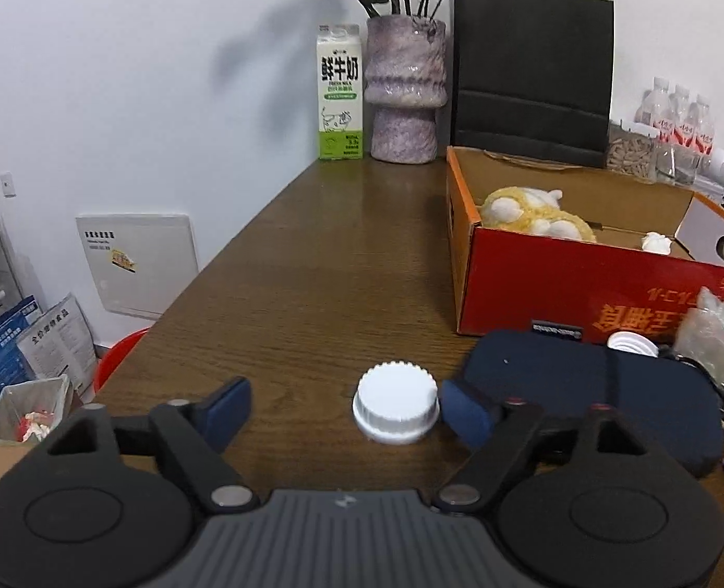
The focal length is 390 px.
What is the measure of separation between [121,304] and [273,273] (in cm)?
102.3

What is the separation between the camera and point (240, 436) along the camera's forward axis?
0.175 meters

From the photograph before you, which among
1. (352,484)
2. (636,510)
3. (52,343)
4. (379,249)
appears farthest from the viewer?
(52,343)

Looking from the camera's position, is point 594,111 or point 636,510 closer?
point 636,510

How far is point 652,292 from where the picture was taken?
19.3cm

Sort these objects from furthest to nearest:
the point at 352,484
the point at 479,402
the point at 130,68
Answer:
1. the point at 130,68
2. the point at 352,484
3. the point at 479,402

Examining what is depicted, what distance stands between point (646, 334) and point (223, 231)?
862 millimetres

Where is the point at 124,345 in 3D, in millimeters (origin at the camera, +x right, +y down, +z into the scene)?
(-641, 144, 911)

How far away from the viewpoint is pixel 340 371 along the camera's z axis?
21.5 centimetres

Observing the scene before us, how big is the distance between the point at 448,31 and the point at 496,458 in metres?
0.702

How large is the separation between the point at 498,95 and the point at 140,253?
945mm

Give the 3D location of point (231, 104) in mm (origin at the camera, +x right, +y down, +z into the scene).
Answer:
(-268, -394, 709)

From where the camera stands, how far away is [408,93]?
53.6 cm

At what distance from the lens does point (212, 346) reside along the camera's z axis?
232 millimetres

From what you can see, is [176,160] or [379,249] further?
[176,160]

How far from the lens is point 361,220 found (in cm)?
40.3

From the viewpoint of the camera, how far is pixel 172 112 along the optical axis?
28.80 inches

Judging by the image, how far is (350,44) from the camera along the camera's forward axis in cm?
53.7

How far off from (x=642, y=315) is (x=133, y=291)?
1.192 m

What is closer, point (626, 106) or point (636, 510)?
point (636, 510)

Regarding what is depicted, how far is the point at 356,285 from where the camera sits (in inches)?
11.50

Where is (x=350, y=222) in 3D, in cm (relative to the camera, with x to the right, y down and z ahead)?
(-1.1, -7.3, 39.5)

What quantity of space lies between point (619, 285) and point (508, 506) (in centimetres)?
19.2
